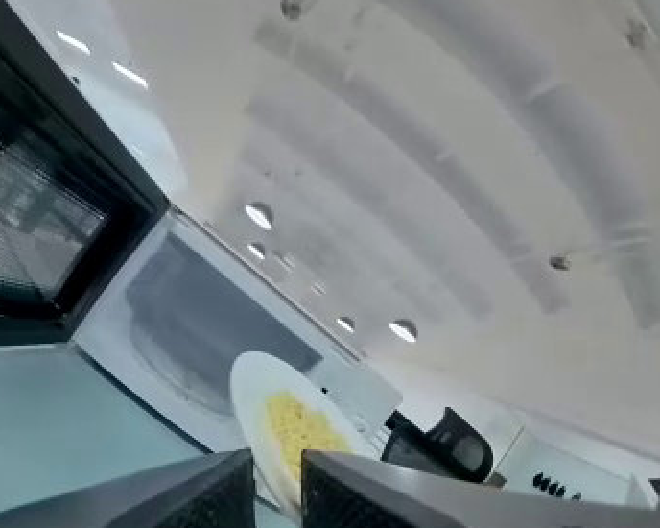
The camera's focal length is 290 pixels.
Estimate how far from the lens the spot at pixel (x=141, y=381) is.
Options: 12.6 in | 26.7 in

12.6 in

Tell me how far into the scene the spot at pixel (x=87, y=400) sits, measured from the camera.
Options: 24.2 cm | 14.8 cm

24.2 cm

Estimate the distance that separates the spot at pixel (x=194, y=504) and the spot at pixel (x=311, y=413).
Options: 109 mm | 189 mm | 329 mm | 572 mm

109 mm

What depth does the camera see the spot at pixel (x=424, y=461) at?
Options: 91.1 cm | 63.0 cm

91.1 cm

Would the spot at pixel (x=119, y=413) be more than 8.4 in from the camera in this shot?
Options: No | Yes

Yes

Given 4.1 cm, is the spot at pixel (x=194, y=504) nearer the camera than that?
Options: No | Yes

No

